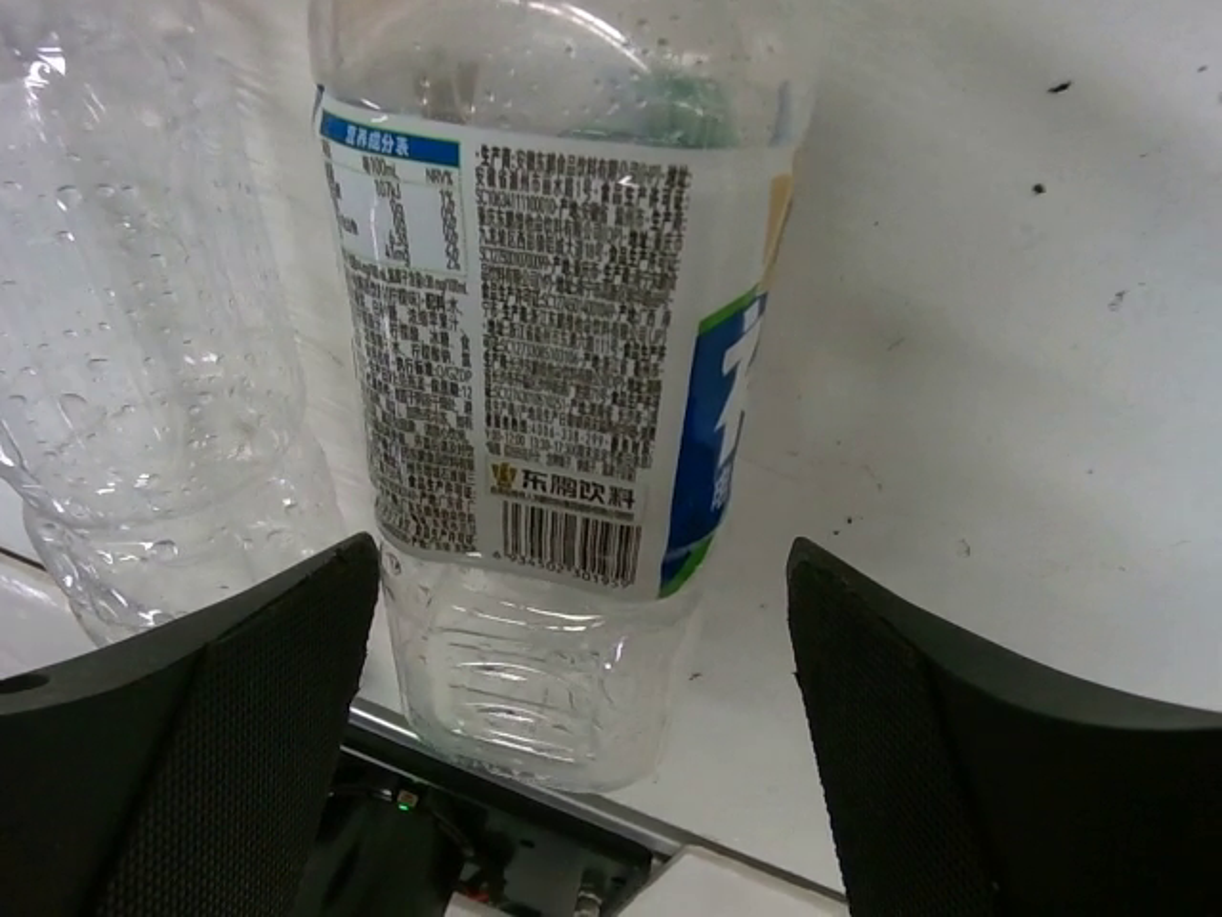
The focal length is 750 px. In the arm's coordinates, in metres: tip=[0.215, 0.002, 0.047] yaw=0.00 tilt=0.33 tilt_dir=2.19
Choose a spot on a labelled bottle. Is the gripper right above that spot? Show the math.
Labelled bottle: pixel (554, 383)
Going straight down, the gripper lands at: (579, 553)
Error right in the picture ~ 0.003 m
Error up in the picture ~ 0.050 m
Picture right, in the arm's axes = (cos(yaw), sin(yaw)) = (cos(0.00), sin(0.00)) = (1.000, 0.000)
Picture up, in the arm's axes = (-sin(yaw), cos(yaw)) = (0.000, 1.000)
Move = error right * picture right + error up * picture up = 0.003 * (1.000, 0.000) + 0.050 * (0.000, 1.000) = (0.003, 0.050) m
Goal = tip + move = (0.215, 0.002) + (0.003, 0.050) = (0.218, 0.052) m
Distance to move = sqrt(0.003**2 + 0.050**2) = 0.050 m
Lined up (within 0.02 m)? 0.050 >= 0.02, so no
